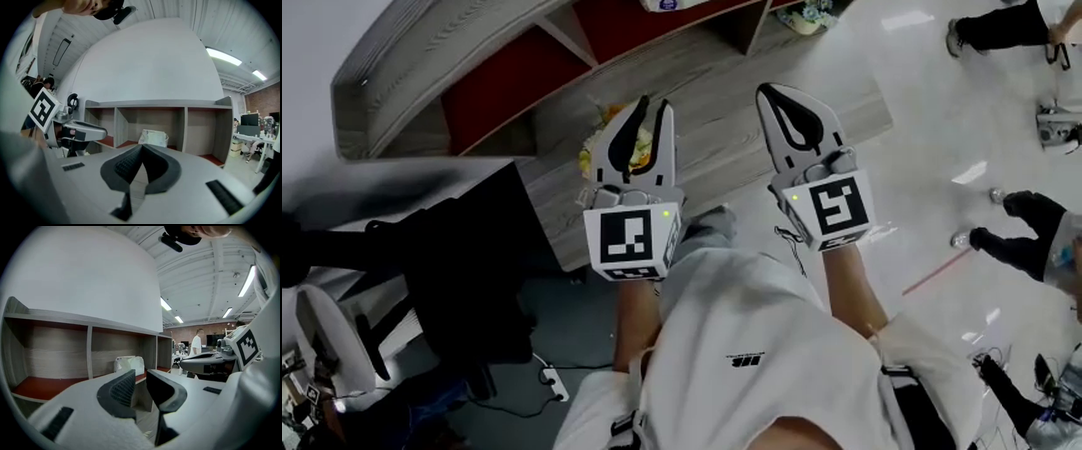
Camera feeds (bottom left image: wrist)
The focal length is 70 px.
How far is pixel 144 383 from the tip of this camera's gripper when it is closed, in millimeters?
351

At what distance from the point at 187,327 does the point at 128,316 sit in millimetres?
4699

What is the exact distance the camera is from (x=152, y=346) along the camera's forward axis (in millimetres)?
352

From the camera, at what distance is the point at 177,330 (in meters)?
4.20

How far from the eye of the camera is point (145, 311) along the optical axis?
0.48 m

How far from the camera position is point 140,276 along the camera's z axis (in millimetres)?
460

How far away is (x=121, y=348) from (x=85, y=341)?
0.17 m

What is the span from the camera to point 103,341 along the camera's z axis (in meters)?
0.27

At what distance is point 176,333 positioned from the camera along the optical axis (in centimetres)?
419.9

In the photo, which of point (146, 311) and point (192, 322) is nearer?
point (146, 311)

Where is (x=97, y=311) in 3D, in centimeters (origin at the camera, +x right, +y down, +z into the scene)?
(-18.5, -11.4, 24.5)

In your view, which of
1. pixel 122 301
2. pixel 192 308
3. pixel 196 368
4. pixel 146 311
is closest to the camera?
pixel 196 368

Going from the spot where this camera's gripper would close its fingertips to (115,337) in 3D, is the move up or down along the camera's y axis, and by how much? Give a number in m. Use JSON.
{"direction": "up", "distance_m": 0.056}

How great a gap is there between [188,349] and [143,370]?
226.6 centimetres

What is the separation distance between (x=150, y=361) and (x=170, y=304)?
265.6 cm

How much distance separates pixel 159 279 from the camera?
4.099ft

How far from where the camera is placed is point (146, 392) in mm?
349

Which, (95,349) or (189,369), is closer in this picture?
(189,369)

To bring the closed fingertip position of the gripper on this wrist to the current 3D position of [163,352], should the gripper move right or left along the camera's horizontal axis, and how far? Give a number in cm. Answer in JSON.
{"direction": "right", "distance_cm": 19.7}

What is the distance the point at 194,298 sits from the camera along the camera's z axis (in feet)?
5.59

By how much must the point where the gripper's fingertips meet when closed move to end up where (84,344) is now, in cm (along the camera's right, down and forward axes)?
(-22.6, -2.5, 10.4)

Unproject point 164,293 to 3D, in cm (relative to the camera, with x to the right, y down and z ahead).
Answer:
(75.0, -135.3, 174.7)

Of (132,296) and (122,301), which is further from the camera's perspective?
(132,296)

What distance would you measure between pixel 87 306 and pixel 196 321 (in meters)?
5.01

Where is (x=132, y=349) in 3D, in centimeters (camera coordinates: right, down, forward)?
(-4.6, 7.3, 37.8)

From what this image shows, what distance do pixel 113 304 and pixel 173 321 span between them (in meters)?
4.26

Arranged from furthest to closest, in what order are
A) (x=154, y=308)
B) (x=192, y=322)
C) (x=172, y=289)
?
(x=192, y=322) > (x=172, y=289) > (x=154, y=308)
